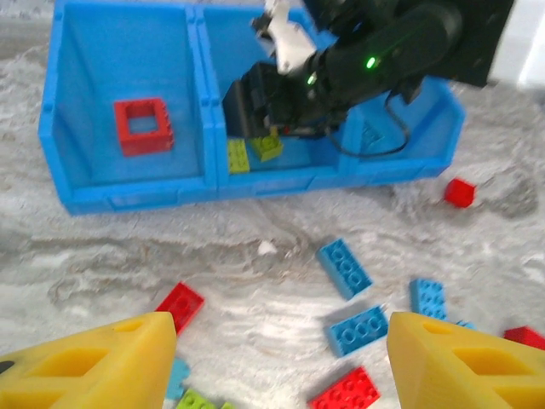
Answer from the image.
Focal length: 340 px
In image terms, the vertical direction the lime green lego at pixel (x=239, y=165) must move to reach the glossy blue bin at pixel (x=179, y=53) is up.
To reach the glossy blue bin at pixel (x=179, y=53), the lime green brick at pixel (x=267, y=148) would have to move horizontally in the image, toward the left.
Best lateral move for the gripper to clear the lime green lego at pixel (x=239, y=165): right.
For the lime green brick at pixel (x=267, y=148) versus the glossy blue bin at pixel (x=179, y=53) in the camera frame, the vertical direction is down.
